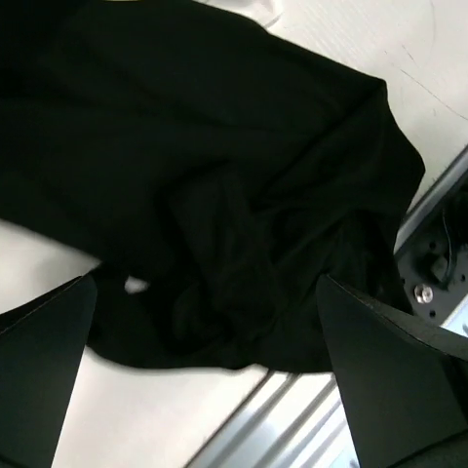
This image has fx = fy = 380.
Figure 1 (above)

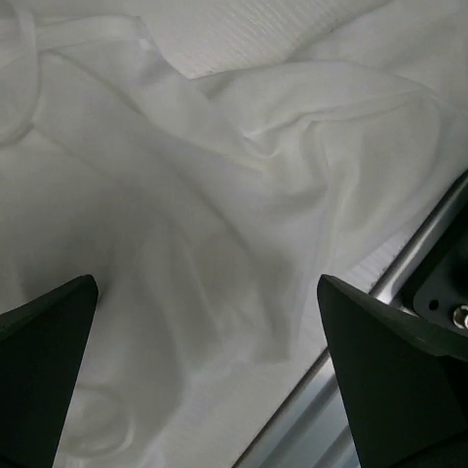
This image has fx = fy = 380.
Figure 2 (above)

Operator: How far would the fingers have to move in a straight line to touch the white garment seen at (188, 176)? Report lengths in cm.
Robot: 6.3 centimetres.
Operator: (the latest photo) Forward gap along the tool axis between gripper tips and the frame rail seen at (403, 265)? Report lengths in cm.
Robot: 4.1 centimetres.
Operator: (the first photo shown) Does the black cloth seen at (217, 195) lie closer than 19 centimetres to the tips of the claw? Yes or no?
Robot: Yes.
